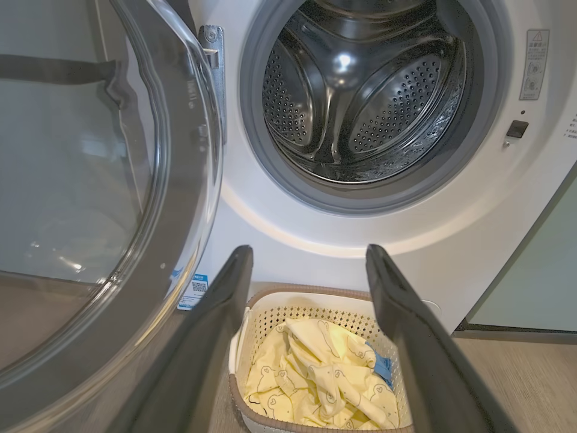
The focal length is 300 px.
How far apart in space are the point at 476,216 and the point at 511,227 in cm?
6.2

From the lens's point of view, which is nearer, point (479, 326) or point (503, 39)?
point (503, 39)

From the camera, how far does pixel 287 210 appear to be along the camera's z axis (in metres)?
0.466

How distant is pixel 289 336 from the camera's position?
1.634 feet

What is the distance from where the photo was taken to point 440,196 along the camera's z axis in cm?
42.6

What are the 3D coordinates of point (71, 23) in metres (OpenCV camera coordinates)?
(-0.242, -0.215, 0.327)

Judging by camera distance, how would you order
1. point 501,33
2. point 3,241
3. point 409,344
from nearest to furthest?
point 409,344, point 501,33, point 3,241

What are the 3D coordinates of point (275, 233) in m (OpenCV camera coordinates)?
(-0.020, 0.027, 0.481)

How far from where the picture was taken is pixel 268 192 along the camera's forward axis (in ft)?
1.475

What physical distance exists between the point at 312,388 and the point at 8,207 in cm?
57.5

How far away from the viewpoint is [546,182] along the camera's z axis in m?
0.375

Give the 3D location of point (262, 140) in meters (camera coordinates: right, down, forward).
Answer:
(-0.035, -0.103, 0.402)

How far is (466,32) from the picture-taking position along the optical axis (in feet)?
1.026

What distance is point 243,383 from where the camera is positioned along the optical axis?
46.9 cm

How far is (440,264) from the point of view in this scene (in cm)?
48.4

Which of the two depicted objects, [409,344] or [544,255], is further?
[544,255]

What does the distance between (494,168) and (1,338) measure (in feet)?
3.046

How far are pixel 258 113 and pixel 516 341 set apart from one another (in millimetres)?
770

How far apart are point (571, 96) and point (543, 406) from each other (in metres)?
0.593

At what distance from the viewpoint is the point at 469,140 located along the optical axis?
0.370 metres

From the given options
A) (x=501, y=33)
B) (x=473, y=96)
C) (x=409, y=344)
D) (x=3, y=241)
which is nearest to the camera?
(x=409, y=344)

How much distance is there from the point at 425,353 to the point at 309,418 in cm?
47.8

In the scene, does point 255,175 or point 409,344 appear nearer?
point 409,344
